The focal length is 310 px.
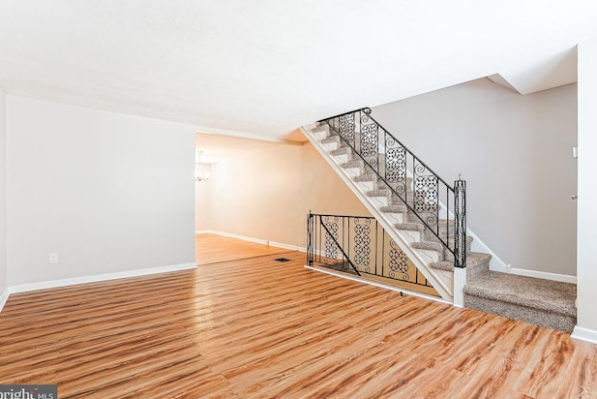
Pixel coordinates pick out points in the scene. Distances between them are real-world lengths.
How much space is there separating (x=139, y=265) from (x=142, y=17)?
3734mm

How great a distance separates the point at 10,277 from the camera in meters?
3.84

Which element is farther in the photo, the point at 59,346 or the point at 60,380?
the point at 59,346

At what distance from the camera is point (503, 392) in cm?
186

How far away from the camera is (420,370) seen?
82.7 inches

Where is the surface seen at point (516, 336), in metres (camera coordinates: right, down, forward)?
(1.86, 1.17, 2.61)

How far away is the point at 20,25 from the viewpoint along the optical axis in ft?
7.36

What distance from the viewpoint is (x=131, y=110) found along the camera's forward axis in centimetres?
444

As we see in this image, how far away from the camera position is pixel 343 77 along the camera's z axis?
328 cm

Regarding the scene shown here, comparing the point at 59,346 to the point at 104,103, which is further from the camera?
the point at 104,103

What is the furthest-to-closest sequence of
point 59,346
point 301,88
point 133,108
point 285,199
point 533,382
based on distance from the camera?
point 285,199
point 133,108
point 301,88
point 59,346
point 533,382

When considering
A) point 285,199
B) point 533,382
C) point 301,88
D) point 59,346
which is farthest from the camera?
point 285,199

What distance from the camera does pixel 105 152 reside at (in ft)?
14.8

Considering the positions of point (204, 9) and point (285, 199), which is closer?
point (204, 9)

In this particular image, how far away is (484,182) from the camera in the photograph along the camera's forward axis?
14.1 ft

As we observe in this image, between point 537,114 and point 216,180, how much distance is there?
28.6 ft

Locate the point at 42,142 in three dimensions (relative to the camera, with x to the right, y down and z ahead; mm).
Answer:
(-3360, -741, 4049)

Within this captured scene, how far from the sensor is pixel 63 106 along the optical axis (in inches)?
164

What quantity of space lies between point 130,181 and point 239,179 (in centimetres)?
450

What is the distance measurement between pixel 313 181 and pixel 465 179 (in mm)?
3197

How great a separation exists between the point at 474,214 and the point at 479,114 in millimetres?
1411

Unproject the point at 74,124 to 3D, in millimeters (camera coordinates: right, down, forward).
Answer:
(-3096, -1034, 4259)

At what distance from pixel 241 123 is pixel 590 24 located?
4285 mm
